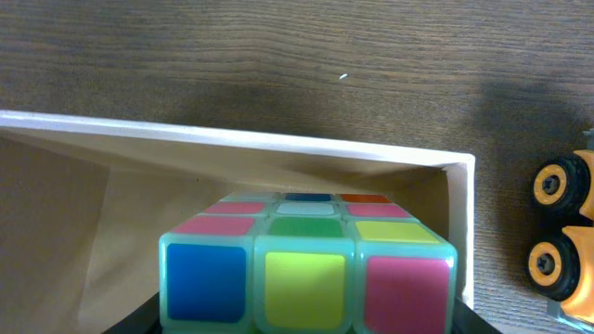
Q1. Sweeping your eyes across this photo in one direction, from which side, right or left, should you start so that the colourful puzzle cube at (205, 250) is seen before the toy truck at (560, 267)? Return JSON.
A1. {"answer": "left"}

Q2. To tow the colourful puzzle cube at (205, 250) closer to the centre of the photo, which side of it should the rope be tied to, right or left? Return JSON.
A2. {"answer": "right"}

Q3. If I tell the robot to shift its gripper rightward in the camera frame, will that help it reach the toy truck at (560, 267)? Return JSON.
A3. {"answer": "yes"}

